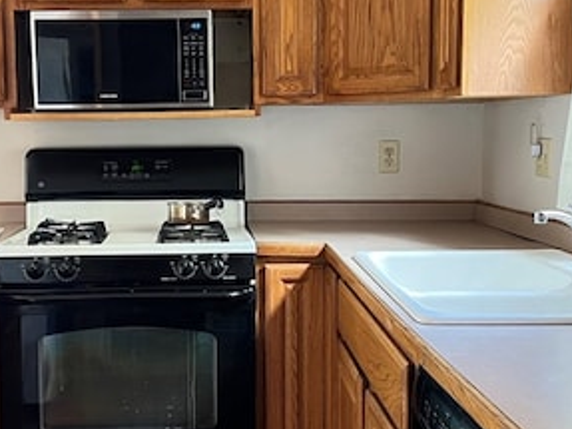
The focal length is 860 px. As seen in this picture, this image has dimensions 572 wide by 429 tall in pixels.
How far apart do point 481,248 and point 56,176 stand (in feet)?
4.40

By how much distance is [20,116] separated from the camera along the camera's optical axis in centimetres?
254

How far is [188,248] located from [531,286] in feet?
2.88

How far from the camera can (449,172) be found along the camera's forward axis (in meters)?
3.00

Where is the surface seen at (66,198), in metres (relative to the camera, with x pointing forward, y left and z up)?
(2.74, 0.71, 0.05)

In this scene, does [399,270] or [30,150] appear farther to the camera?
[30,150]

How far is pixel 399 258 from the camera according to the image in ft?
7.35

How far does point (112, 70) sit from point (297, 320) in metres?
0.91

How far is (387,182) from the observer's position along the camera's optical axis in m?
3.00

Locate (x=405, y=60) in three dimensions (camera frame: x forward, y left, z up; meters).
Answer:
(2.49, -0.34, 0.44)

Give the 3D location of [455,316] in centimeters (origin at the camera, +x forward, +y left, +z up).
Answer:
(148, -28, -17)

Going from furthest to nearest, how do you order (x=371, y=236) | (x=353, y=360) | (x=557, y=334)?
1. (x=371, y=236)
2. (x=353, y=360)
3. (x=557, y=334)

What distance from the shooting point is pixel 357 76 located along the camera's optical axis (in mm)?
2593

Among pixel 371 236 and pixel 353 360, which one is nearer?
pixel 353 360

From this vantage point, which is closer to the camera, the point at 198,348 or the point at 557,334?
the point at 557,334

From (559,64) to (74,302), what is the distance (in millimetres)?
1409

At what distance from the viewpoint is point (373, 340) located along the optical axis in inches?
70.0

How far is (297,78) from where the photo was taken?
2643 millimetres

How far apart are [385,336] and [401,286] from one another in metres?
0.24

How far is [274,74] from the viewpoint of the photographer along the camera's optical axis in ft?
8.63

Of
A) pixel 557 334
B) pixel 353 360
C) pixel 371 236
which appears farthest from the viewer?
pixel 371 236

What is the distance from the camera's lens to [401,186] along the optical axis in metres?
3.00

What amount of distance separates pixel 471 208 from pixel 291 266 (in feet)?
2.73
